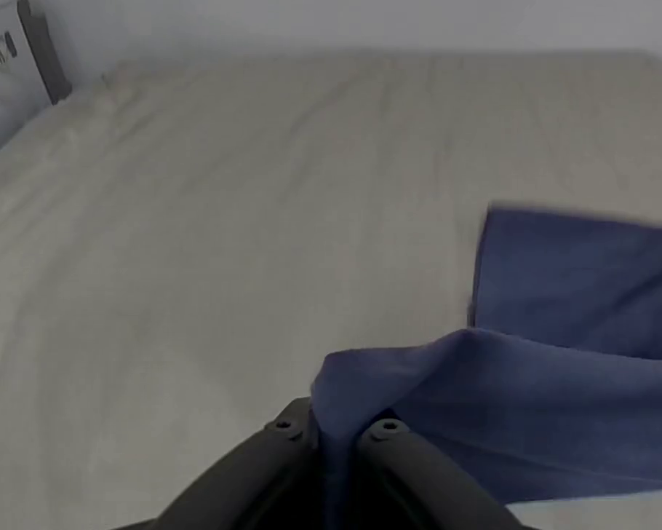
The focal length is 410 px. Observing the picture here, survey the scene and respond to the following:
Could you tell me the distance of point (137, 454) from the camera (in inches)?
9.70

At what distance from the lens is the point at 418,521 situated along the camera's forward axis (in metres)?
0.066

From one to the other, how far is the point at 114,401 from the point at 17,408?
10.3 centimetres

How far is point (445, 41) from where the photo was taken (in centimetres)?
81.8

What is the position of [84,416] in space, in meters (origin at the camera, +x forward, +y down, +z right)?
(0.269, 0.120, -0.187)

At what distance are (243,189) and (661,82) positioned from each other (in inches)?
30.74

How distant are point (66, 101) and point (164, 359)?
87.2 centimetres

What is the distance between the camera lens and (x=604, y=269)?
28.6cm

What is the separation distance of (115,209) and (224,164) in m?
0.148

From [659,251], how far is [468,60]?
0.557 metres

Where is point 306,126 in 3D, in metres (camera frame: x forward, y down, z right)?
(0.538, -0.188, -0.034)

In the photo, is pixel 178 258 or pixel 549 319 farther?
pixel 178 258

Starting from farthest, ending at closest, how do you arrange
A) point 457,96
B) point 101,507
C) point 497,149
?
point 457,96 > point 497,149 > point 101,507

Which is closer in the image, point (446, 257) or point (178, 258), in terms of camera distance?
point (446, 257)

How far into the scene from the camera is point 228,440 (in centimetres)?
25.0

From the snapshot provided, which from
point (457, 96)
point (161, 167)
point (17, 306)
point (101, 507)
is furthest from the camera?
point (457, 96)

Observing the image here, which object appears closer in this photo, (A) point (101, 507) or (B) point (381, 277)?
(A) point (101, 507)

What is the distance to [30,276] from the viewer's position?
386mm

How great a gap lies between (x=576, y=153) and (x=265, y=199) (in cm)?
36.9

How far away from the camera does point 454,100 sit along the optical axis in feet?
1.823

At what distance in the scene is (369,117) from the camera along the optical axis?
53.9cm

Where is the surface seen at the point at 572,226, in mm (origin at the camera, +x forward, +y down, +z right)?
(324, -30, 213)

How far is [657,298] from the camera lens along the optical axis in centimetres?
25.6
